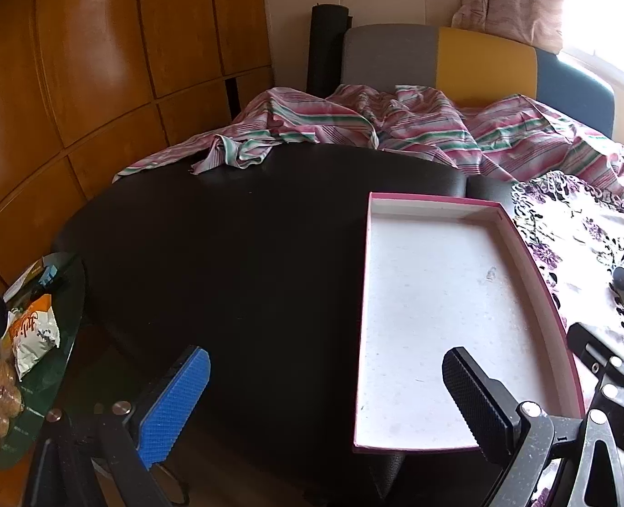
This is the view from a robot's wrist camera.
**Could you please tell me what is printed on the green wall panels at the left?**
The wall panels at the left are actually brown, and no printing is visible on them.

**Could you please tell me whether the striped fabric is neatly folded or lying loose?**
The striped fabric is lying loose and rumpled.

**Which has more distance from the camera: the spot at pixel [181, 377] or the dark glossy table at [236, 243]?**
dark glossy table at [236, 243]

**Compute the depth of the spot at pixel [415, 490] in camera coordinates. Use centimetres.**
13.6

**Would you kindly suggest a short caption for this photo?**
Robot grippers in a cosy furnished room

